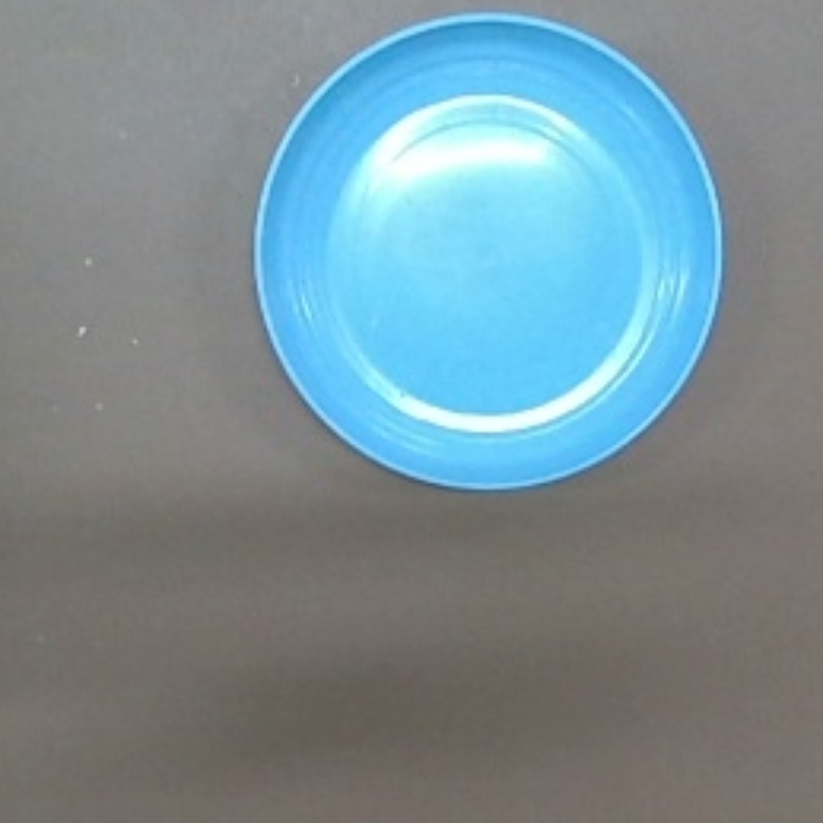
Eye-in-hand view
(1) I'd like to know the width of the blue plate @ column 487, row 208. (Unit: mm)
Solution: 198 mm or so.
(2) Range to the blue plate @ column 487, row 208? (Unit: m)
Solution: 0.535 m from the camera.
